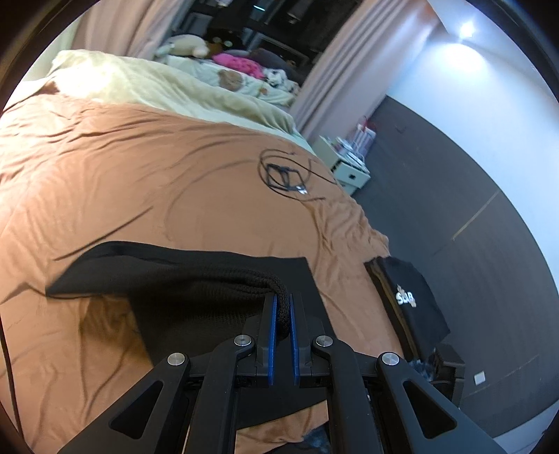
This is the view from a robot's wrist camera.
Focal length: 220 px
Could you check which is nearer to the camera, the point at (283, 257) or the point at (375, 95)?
the point at (283, 257)

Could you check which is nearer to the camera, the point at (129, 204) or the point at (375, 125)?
the point at (129, 204)

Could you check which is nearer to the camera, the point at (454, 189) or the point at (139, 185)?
the point at (139, 185)

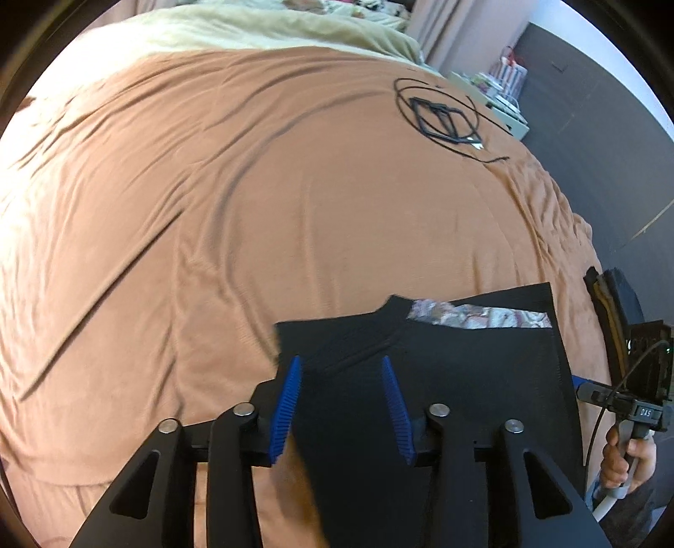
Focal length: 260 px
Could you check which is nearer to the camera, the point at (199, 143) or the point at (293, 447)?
the point at (293, 447)

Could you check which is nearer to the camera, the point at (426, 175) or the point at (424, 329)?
the point at (424, 329)

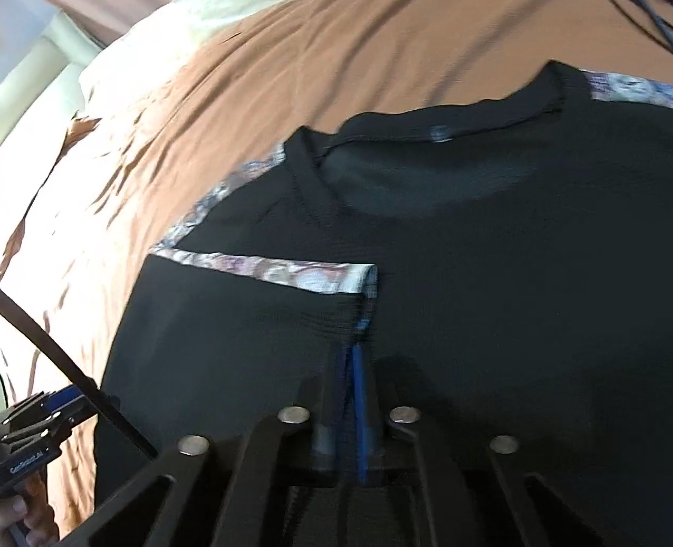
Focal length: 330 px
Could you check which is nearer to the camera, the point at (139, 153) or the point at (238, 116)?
the point at (238, 116)

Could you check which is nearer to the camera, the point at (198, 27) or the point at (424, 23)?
the point at (424, 23)

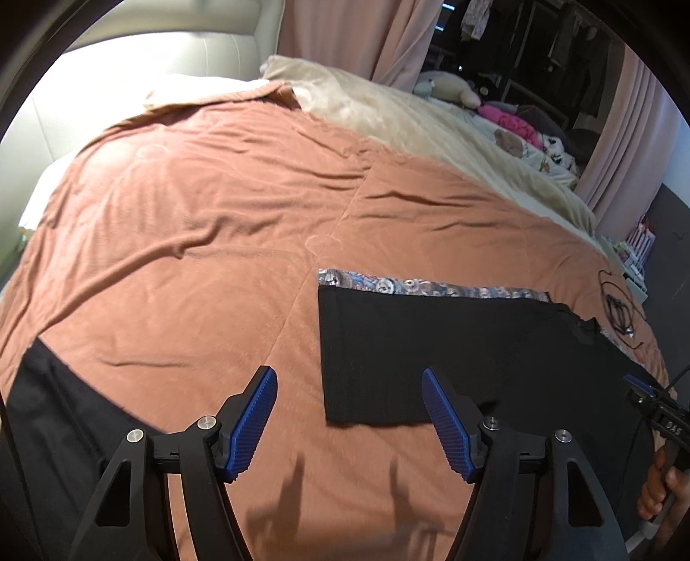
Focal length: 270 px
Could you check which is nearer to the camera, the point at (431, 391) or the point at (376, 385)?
the point at (431, 391)

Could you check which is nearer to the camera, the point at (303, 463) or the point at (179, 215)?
the point at (303, 463)

